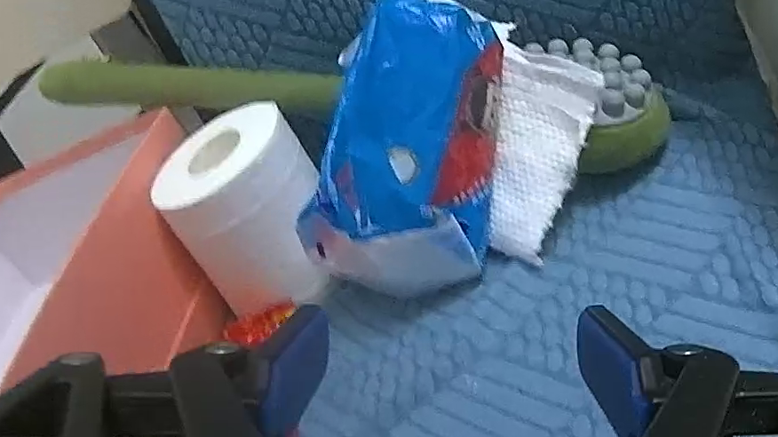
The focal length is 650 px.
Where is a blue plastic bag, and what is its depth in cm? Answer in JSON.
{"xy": [399, 211], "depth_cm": 30.7}
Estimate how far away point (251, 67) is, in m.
0.43
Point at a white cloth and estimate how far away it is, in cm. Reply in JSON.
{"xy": [547, 95], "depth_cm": 34.2}
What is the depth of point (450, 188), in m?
0.33
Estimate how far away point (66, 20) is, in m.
0.45
